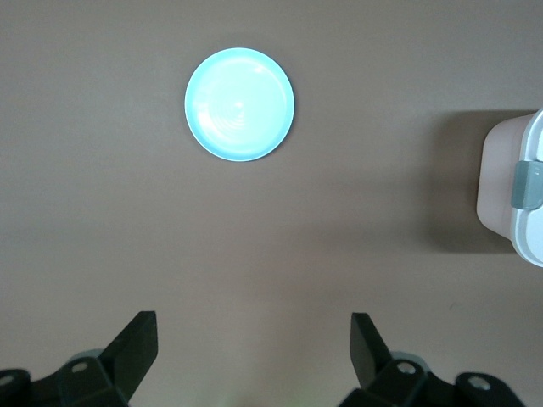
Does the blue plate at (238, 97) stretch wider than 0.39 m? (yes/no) No.
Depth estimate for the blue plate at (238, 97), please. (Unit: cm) Estimated at 56.2 cm.
